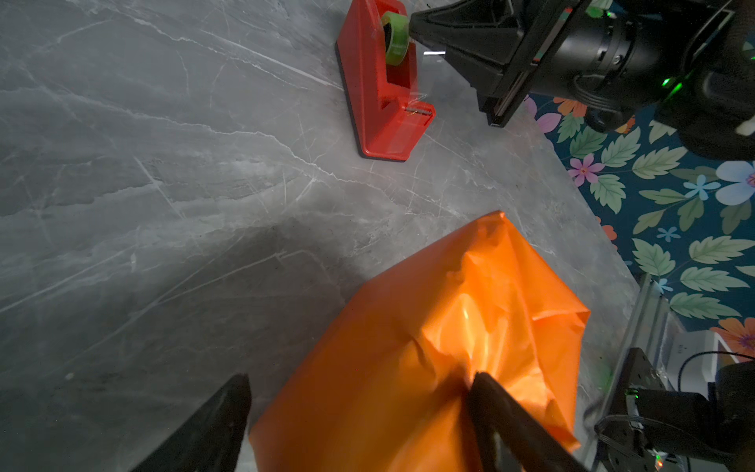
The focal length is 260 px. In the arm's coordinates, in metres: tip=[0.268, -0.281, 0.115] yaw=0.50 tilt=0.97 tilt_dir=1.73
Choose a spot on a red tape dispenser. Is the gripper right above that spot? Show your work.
Red tape dispenser: pixel (376, 51)
Where the gripper would land: (299, 375)
Error right in the image ≈ 0.031 m
Error up in the image ≈ 0.251 m
Image right, in the arm's axes = (cos(yaw), sin(yaw)) = (cos(0.50), sin(0.50)) = (0.878, 0.479)
Image up, in the arm's axes = (-sin(yaw), cos(yaw)) = (-0.479, 0.878)
Move = error right · image right + error up · image up = 0.031 · (0.878, 0.479) + 0.251 · (-0.479, 0.878) = (-0.093, 0.235) m
Target = tip + move = (0.268, -0.281) + (-0.093, 0.235) = (0.175, -0.046) m
Distance to move = √((-0.093)² + 0.235²) = 0.253 m
Lined up (within 0.02 m)? 0.253 ≥ 0.02, so no
